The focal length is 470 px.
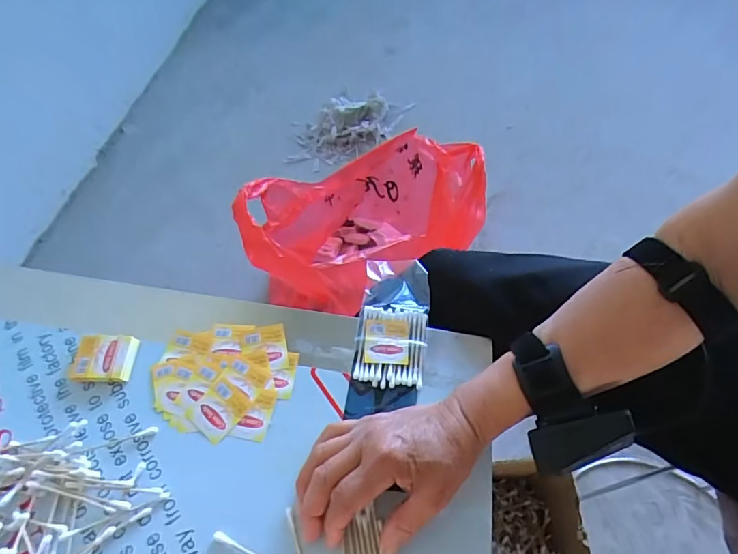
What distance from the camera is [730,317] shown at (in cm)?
31.8

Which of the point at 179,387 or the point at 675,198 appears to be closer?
the point at 179,387

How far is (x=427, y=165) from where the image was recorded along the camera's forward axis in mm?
891

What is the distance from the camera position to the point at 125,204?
1.12 m

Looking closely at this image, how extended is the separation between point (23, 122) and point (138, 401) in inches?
55.96

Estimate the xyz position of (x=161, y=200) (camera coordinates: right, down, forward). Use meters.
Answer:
(-0.501, -0.183, 1.122)

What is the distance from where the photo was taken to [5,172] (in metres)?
1.07

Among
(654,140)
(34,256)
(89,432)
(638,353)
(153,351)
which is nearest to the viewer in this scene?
(638,353)

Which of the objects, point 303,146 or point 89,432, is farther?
point 303,146

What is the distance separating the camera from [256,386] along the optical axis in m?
0.40

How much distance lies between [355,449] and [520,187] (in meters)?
1.06

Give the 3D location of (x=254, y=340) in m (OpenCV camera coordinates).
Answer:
(-0.105, 0.059, 0.427)

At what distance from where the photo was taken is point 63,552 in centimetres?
32.8

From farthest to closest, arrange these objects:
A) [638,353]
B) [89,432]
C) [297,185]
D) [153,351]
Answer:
[297,185] → [153,351] → [89,432] → [638,353]

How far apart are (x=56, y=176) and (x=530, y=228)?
46.32 inches

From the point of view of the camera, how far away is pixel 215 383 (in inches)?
15.86

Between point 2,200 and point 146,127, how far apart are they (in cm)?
41.6

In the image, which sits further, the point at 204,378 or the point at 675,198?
the point at 675,198

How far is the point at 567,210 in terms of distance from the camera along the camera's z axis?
120.1cm

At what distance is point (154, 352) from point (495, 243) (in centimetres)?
92.3

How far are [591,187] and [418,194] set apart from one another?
0.54 m

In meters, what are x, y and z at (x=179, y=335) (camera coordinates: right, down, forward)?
(-0.175, 0.054, 0.428)

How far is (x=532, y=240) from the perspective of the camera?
3.949 feet
